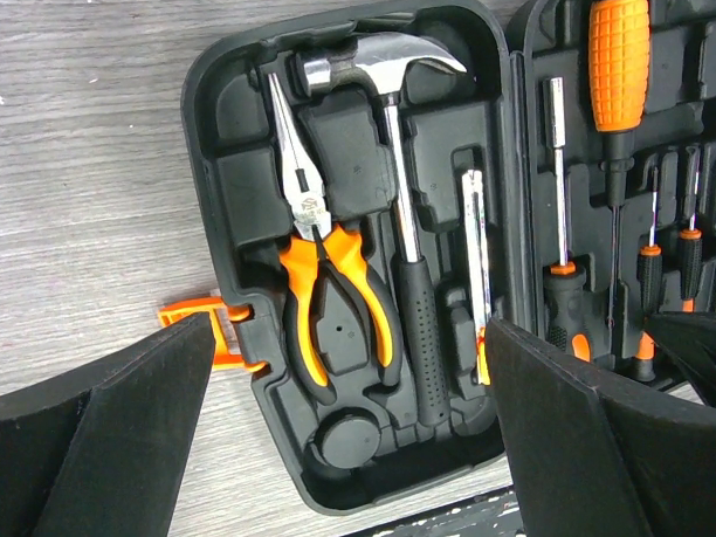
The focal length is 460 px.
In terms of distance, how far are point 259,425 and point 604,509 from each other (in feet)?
0.708

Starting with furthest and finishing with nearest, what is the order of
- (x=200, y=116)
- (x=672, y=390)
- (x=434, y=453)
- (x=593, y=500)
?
(x=672, y=390), (x=434, y=453), (x=200, y=116), (x=593, y=500)

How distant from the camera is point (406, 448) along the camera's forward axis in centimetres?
28.6

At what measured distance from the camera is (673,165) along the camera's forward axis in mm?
257

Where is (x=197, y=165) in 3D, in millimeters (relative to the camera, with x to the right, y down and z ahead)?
(-66, -42, 187)

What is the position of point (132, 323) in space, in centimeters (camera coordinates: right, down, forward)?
(-11.2, 2.7, 22.6)

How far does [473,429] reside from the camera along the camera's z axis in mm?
290

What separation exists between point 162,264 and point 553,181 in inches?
7.98

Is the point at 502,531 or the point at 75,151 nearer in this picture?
the point at 75,151

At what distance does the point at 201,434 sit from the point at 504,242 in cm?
19.6

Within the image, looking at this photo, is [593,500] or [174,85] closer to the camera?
[593,500]

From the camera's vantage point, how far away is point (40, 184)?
0.646ft

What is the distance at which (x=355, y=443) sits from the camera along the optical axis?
262mm

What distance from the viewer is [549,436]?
100 millimetres

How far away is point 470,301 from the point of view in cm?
24.7

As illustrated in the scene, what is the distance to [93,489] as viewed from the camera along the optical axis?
8.0cm

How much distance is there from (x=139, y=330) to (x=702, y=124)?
33.3 cm

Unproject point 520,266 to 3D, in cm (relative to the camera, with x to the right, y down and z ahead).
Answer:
(8.6, -0.1, 24.5)

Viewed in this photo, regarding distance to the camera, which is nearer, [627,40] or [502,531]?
[627,40]

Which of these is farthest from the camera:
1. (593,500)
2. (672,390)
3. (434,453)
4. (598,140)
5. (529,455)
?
(672,390)

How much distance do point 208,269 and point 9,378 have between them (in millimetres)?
108

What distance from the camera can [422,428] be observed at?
0.287 metres

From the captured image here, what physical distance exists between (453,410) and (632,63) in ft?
0.699
